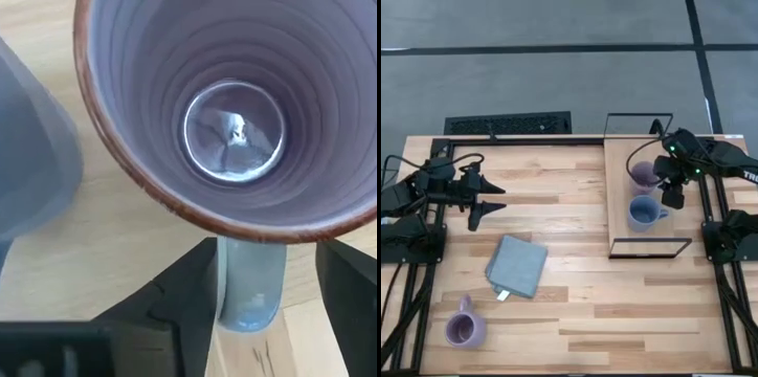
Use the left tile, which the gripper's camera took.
Question: What is the lavender mug located at [267, 110]'s position relative to the fingertips, in the tool frame?
[1] 0.4 cm to the right, 3.6 cm up and 6.0 cm forward
[2] 0.4 cm to the right, 3.6 cm down and 6.0 cm forward
Answer: [1] 0.4 cm to the right, 3.6 cm up and 6.0 cm forward

